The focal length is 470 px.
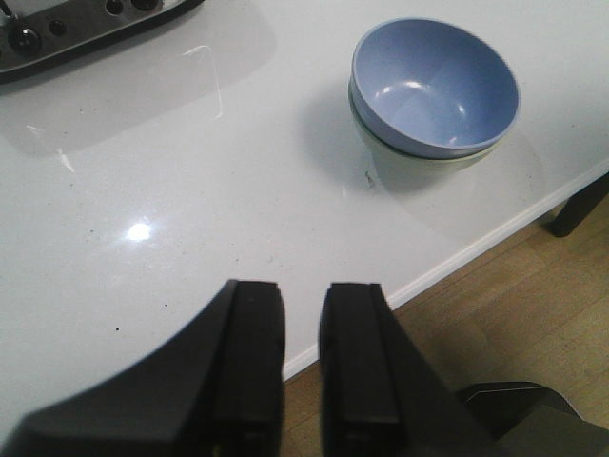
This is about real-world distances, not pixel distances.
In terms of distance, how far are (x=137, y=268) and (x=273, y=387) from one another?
316 mm

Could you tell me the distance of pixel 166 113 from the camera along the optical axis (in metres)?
0.44

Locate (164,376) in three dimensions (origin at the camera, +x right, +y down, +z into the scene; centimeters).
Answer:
(-2.3, 2.7, 7.6)

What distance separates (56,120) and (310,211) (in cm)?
25.6

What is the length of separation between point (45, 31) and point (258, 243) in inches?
10.91

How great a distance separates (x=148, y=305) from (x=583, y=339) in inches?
41.85

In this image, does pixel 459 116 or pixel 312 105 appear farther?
pixel 312 105

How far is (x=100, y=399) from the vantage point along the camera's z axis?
7.0 centimetres

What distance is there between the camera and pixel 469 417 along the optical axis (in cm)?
7.4

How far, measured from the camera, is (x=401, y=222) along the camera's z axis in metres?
0.38

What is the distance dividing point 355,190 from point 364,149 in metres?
0.04

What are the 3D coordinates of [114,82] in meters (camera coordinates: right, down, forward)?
(-0.186, -0.124, 0.462)

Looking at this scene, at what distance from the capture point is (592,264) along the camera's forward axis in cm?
115.5

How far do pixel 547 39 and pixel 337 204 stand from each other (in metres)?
0.28

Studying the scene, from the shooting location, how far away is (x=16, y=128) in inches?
17.28

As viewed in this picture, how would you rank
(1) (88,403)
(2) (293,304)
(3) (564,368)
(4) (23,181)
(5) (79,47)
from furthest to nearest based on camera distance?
(3) (564,368), (5) (79,47), (4) (23,181), (2) (293,304), (1) (88,403)

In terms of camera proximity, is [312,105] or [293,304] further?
[312,105]

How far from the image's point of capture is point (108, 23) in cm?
44.8

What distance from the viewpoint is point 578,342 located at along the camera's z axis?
107.3 cm

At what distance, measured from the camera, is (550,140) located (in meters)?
0.42

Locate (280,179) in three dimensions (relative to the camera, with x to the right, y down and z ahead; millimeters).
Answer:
(-22, -26, 406)

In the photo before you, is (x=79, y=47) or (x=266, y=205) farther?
(x=79, y=47)

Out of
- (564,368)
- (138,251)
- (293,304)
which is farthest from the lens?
(564,368)
